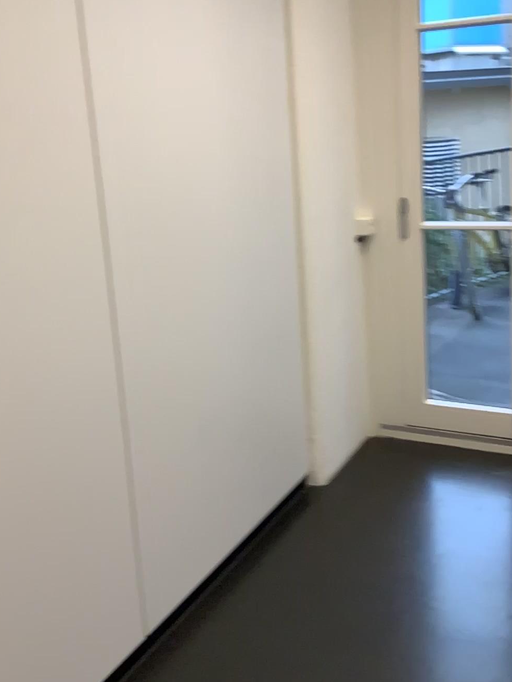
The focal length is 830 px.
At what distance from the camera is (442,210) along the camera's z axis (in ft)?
11.5

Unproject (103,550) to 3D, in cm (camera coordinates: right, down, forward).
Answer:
(-39, 54, 219)

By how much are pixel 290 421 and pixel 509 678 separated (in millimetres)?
1235

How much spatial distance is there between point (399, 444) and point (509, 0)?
185 centimetres

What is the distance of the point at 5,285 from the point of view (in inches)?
69.5

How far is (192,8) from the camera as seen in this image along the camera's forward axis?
235 cm

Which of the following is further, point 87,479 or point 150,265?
point 150,265

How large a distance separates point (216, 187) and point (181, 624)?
4.27 ft

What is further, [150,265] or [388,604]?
[388,604]

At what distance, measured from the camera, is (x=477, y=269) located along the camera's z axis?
11.7 feet

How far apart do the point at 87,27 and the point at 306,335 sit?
1519 mm

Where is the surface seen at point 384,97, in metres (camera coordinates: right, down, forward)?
(0.52, -0.99, 3.35)

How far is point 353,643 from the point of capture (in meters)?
2.36

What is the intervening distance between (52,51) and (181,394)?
1044 mm

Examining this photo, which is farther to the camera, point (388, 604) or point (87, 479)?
point (388, 604)

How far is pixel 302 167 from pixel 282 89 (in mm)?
291

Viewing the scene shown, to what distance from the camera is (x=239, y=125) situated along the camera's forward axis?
2642 millimetres

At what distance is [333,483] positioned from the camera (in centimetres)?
334

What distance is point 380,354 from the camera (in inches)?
142

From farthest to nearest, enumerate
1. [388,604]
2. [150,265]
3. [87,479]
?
[388,604] → [150,265] → [87,479]

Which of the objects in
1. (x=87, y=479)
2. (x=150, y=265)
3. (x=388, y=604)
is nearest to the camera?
(x=87, y=479)

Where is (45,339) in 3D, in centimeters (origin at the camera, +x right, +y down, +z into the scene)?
(-48, 0, 190)

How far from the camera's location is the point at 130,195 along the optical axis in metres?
2.16
